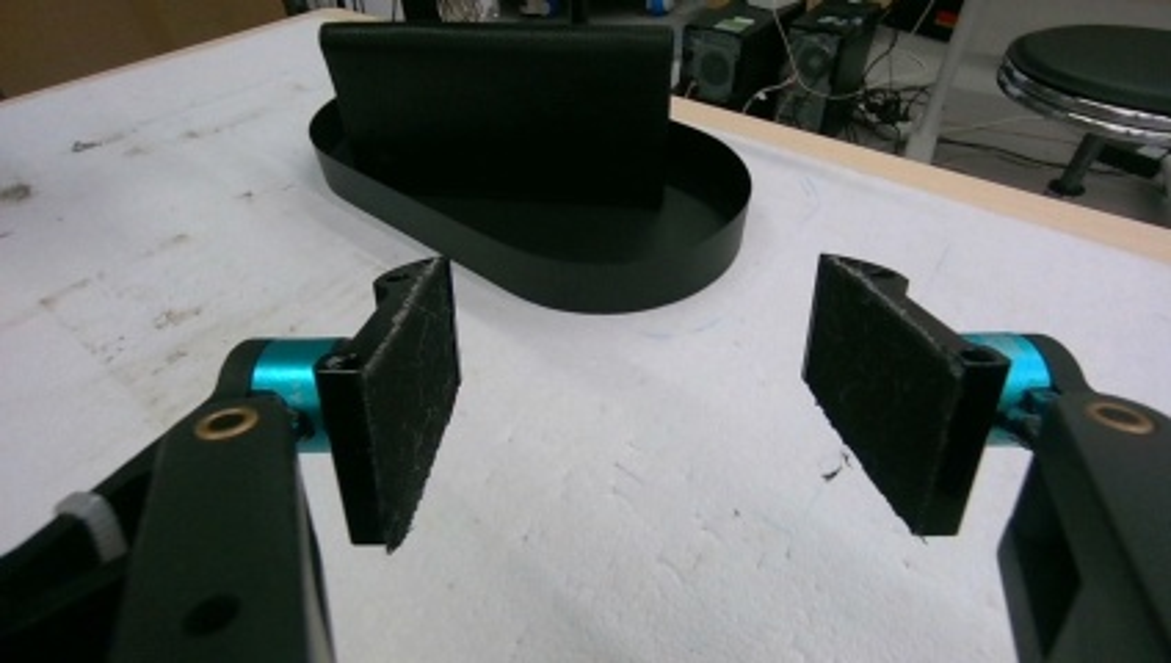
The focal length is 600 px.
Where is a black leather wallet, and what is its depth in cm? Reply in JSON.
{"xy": [515, 111], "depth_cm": 32.3}
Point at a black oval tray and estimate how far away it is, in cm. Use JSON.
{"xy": [562, 236], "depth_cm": 33.1}
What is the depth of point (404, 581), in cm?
19.4
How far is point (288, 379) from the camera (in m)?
0.085
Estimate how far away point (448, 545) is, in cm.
20.2
